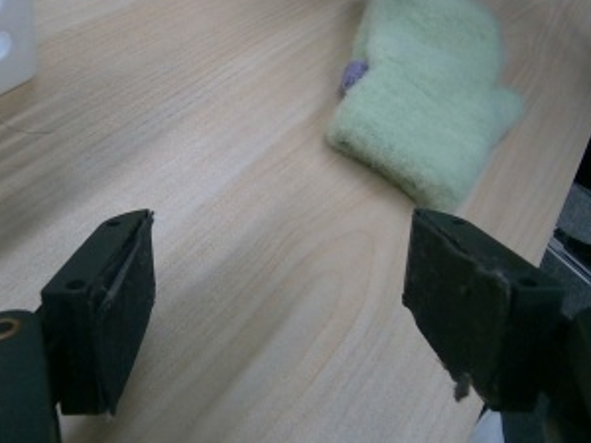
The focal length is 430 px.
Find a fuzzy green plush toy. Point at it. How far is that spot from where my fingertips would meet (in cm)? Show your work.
Where the fingertips would meet: at (287, 231), depth ≈ 11.2 cm
Fuzzy green plush toy: at (426, 113), depth ≈ 16.2 cm
Forward = object depth - fingertip depth = 16.2 - 11.2 = 5.0 cm
Right of the fingertips ≈ 5.8 cm
Down from the fingertips ≈ -4.2 cm
Straight-line distance = √(forward² + right² + down²) = √(5.0² + 5.8² + (-4.2)²) = 8.7 cm
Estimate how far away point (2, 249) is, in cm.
10.9
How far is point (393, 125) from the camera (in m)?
0.155
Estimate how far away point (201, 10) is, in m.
0.180
